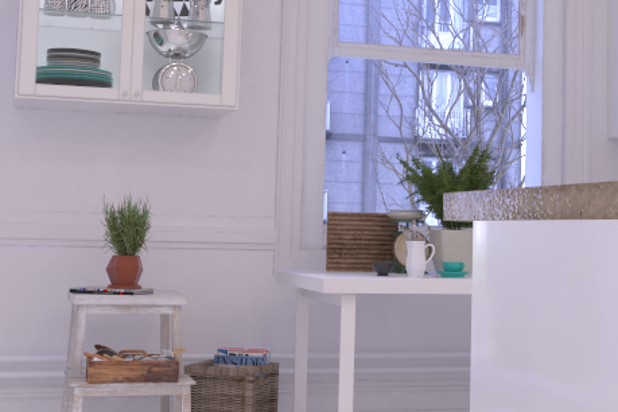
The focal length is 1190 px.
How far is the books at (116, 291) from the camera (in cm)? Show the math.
Edges: (68, 291), (153, 291)
Actual size: about 31.1 cm
Size in the image = 153 - 68 = 85 px
Distance = focal length * actual size / size in the image = 1190 * 31.1 / 85 = 435.4 cm
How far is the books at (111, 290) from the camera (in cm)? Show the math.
Edges: (68, 290), (153, 291)
Actual size: about 31.0 cm
Size in the image = sqrt((153 - 68)^2 + (291 - 290)^2) = 85 px
Distance = focal length * actual size / size in the image = 1190 * 31.0 / 85 = 434.0 cm
